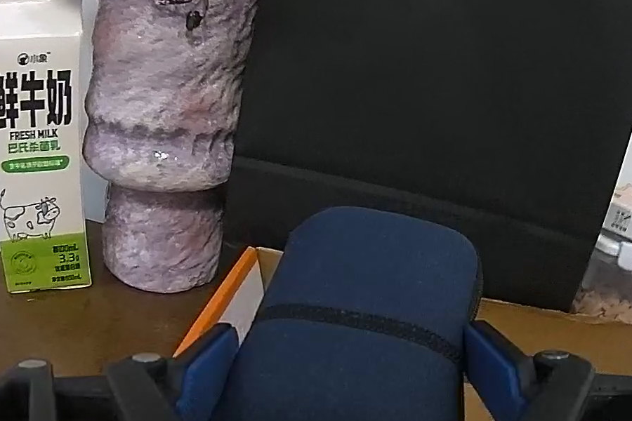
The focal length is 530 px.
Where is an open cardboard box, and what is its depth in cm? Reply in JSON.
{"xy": [621, 330], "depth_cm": 33.5}
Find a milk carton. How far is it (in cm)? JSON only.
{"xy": [38, 142], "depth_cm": 31.5}
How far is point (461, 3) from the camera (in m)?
0.29
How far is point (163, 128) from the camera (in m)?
0.33
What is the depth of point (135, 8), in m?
0.30
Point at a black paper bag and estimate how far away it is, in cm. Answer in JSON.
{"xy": [446, 85], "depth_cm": 31.3}
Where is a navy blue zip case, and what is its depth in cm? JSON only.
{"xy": [361, 330], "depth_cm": 14.1}
